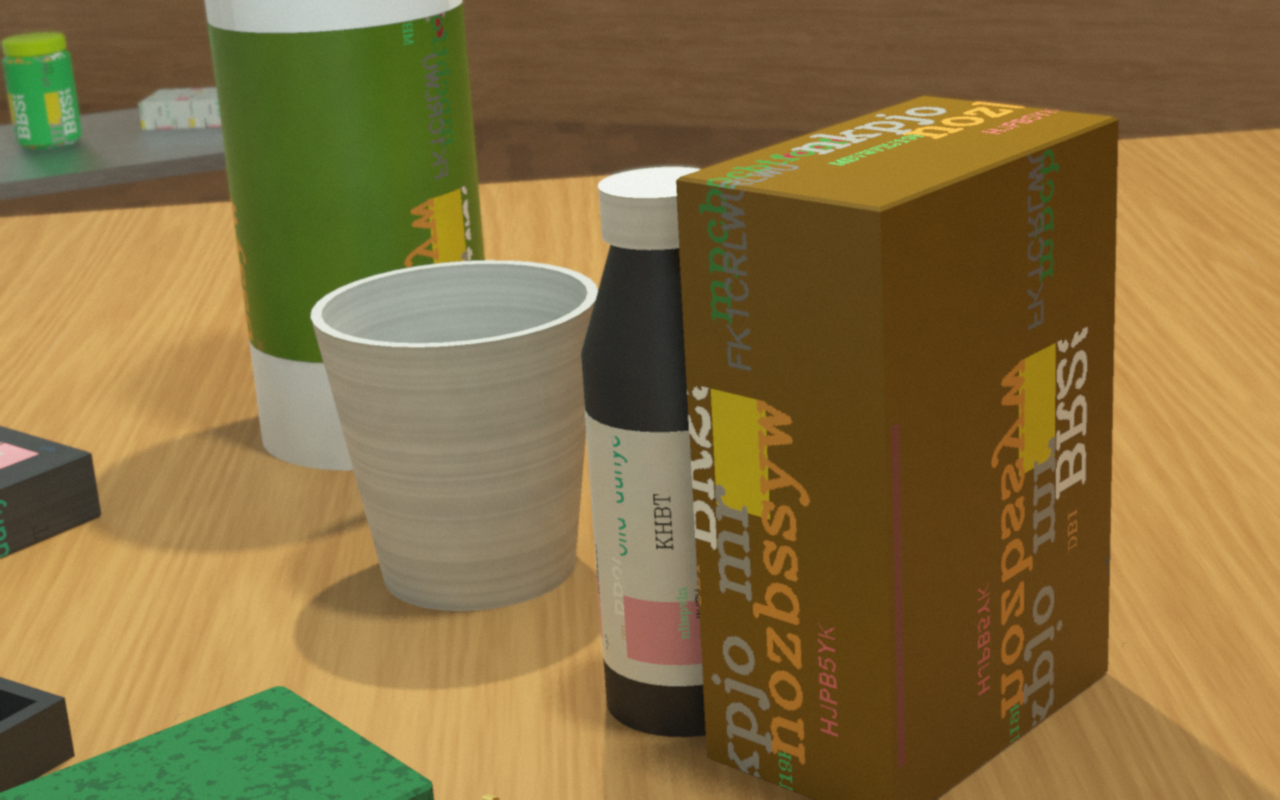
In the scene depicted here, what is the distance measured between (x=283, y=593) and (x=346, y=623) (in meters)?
0.033

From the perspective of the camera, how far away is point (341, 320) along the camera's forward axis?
0.633 meters

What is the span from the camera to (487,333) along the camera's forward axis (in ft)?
2.162

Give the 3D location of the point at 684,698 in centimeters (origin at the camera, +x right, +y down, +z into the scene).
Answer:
(1.1, 7.7, 53.6)

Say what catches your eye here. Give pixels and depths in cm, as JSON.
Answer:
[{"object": "cup", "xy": [464, 424], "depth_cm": 59.0}]

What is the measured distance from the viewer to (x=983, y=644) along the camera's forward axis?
50.6 centimetres

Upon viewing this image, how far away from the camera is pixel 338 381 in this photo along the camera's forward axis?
603 mm

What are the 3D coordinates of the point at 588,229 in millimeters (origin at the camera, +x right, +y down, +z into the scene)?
(-25, -84, 1022)

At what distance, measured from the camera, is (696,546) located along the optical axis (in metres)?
0.508

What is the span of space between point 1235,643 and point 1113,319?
0.355 feet

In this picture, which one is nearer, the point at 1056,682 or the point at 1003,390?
the point at 1003,390

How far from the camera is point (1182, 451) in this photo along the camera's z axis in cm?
70.4

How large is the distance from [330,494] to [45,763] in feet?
0.621

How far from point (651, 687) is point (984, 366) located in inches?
4.93

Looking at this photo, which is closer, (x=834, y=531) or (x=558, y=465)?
(x=834, y=531)

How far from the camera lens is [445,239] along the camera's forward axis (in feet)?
2.365

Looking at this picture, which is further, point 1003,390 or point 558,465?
point 558,465

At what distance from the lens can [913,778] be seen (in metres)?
0.493
